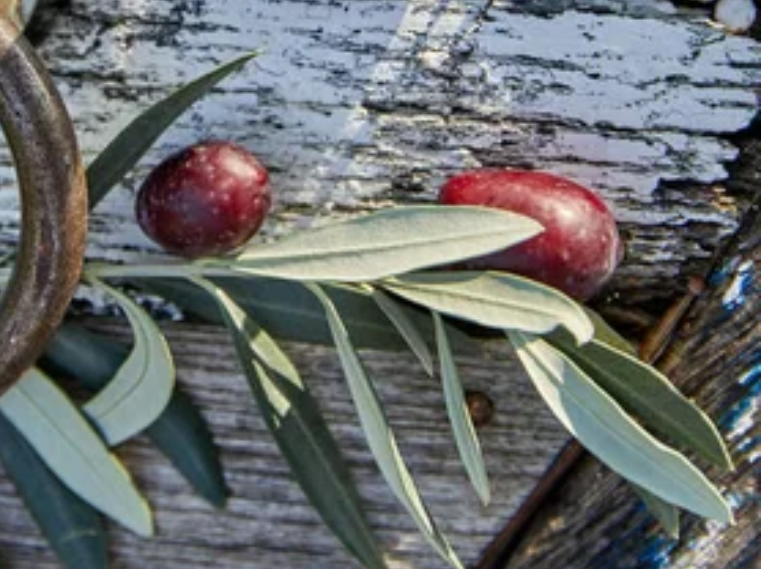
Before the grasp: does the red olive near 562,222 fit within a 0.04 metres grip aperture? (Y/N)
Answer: Y
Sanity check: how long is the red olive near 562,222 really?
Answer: 2.6 centimetres
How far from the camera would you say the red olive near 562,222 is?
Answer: 34.6 centimetres
